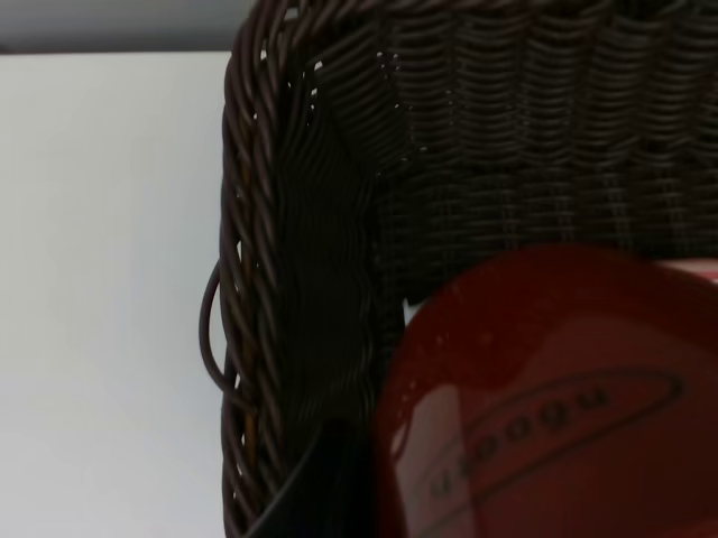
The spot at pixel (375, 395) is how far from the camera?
It's roughly 24.1 centimetres from the lens.
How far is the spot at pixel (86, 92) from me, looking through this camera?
That's 27.5 centimetres.
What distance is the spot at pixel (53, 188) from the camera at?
27.2 centimetres from the camera.
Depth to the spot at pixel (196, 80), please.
27.4 centimetres from the camera.
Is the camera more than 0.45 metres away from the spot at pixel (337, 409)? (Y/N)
N
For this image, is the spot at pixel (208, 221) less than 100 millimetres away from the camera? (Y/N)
N
